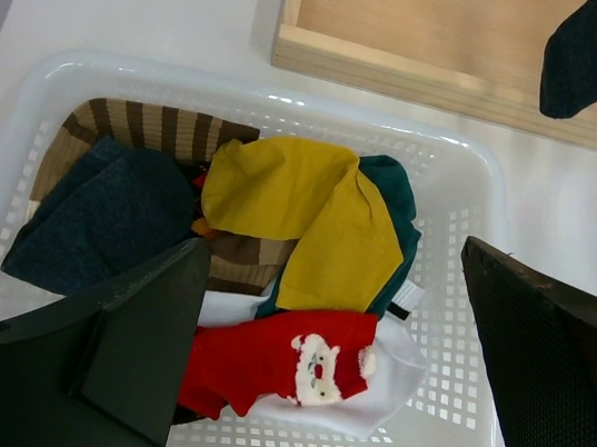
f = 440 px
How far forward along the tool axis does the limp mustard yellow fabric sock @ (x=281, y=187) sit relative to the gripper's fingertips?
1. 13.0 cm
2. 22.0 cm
1. 13.0 cm
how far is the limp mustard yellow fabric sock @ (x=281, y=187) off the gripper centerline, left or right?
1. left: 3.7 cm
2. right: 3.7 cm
1. left: 3.7 cm
